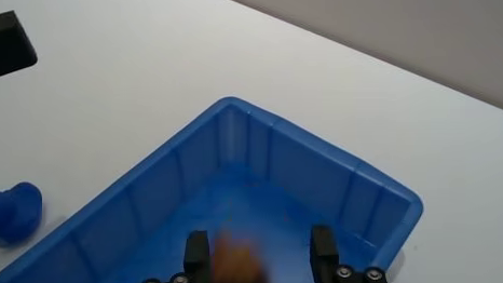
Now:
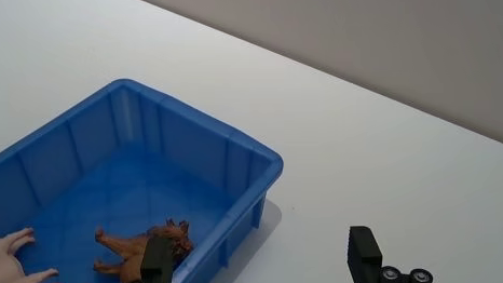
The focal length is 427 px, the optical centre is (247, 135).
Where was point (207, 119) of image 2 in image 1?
[328, 148]
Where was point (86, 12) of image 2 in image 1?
[170, 12]
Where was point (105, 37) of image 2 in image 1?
[191, 40]
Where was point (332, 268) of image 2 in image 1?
out of view
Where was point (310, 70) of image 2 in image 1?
[416, 79]
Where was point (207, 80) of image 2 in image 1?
[305, 90]
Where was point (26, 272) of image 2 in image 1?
out of view
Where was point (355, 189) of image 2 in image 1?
[486, 226]
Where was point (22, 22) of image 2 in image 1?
[106, 24]
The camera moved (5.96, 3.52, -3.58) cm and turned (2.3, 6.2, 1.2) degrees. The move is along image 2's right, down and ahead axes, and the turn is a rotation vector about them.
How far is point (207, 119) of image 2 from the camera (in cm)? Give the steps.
Same point in image 1: (328, 148)
Lens distortion: small
Without the rotation = (328, 148) rotated by (-2.3, -6.2, -1.2) degrees = (281, 164)
Parallax in x = 281 - 207 = 74 px
Pixels from centre = 281 - 247 = 34 px
Depth = (focal length × move right - pixels from centre × move ahead) / parallax = (427 × 5.96 - 34 × (-3.58)) / 74 = (2544.92 - (-121.72)) / 74 = 2666.64 / 74 = 36.0 cm
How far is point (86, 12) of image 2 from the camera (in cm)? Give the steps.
Same point in image 1: (170, 12)
Lens distortion: small
Without the rotation = (170, 12) rotated by (-2.3, -6.2, -1.2) degrees = (120, 30)
Parallax in x = 120 - 86 = 34 px
Pixels from centre = 120 - 247 = -127 px
Depth = (focal length × move right - pixels from centre × move ahead) / parallax = (427 × 5.96 - (-127) × (-3.58)) / 34 = (2544.92 - 454.66) / 34 = 2090.26 / 34 = 61.5 cm
